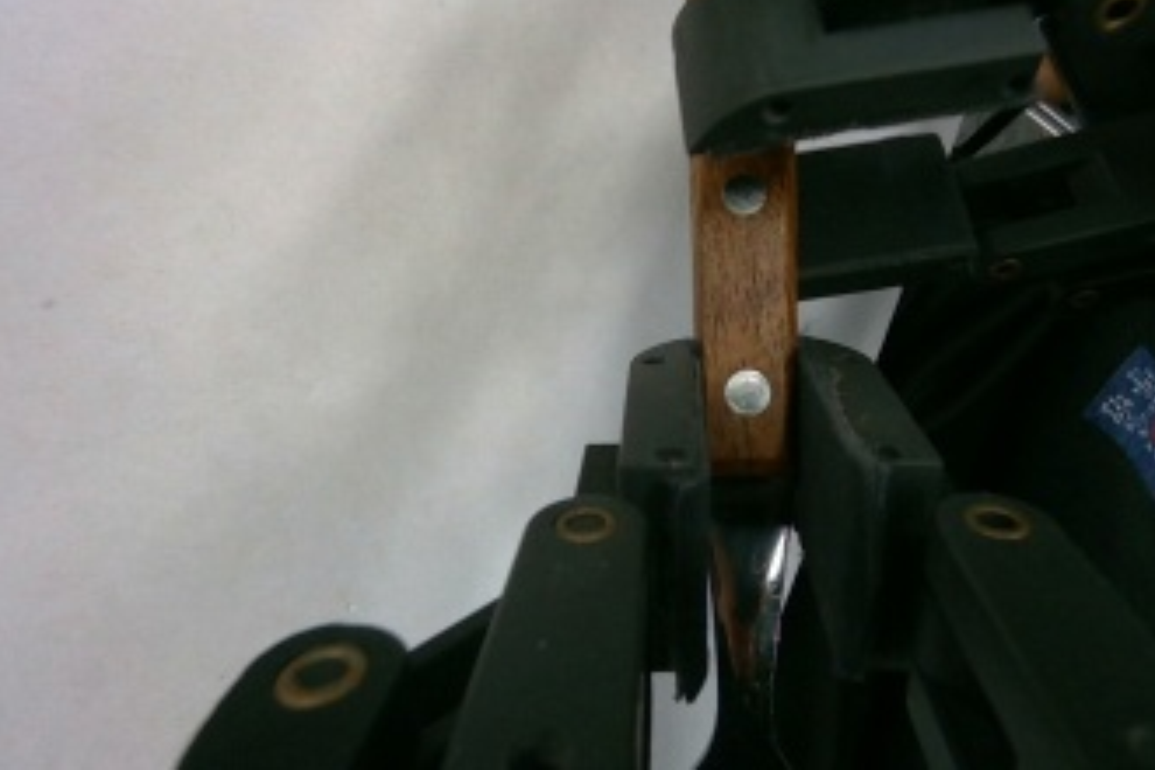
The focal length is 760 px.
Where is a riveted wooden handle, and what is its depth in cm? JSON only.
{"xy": [740, 239], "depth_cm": 9.0}
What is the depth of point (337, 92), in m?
0.147
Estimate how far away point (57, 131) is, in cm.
12.8
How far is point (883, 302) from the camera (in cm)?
18.9
